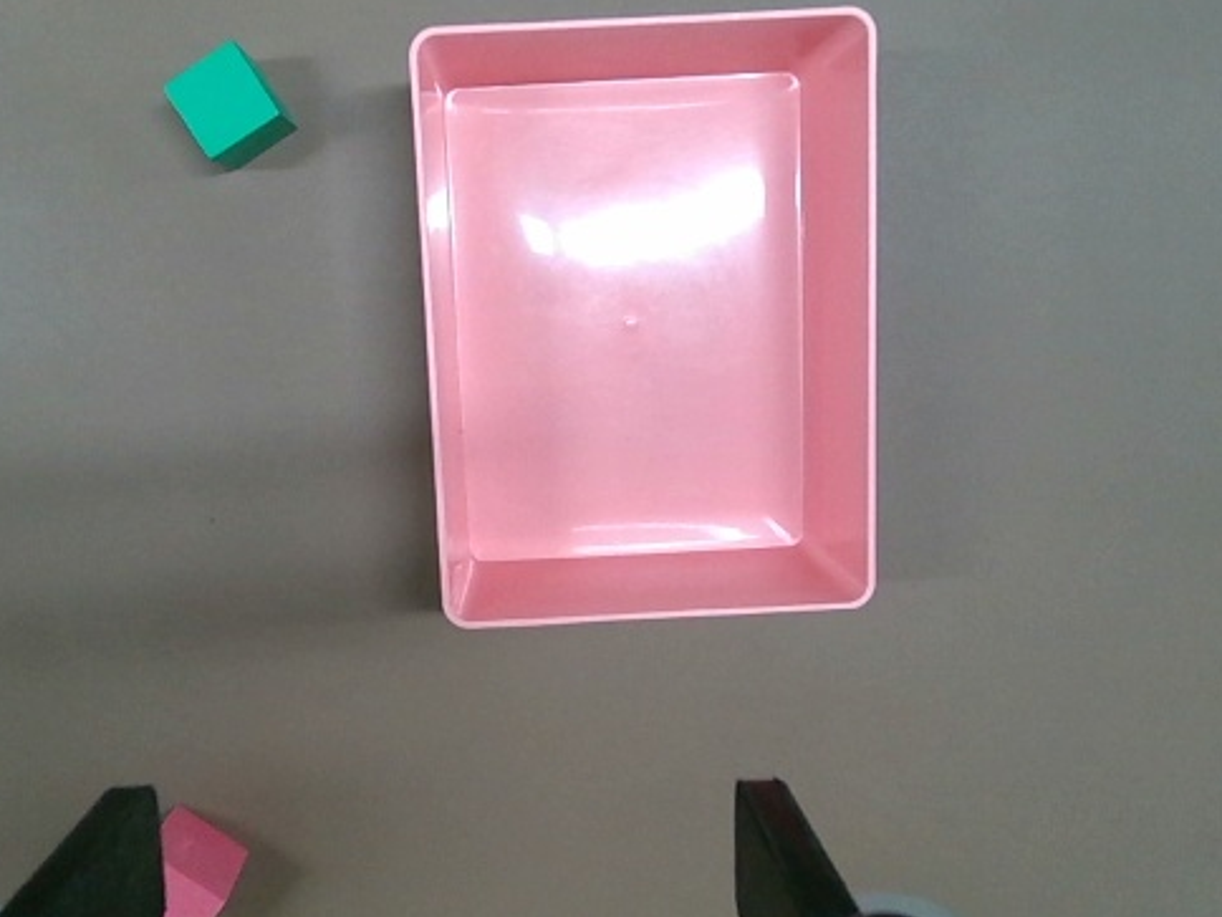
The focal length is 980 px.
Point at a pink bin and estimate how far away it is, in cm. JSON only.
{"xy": [650, 195], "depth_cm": 60.8}
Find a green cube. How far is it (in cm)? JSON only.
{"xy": [223, 97], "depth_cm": 55.4}
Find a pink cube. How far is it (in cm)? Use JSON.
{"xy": [208, 860], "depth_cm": 64.0}
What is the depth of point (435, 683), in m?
0.657
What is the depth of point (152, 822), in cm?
14.9
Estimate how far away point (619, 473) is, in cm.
63.5
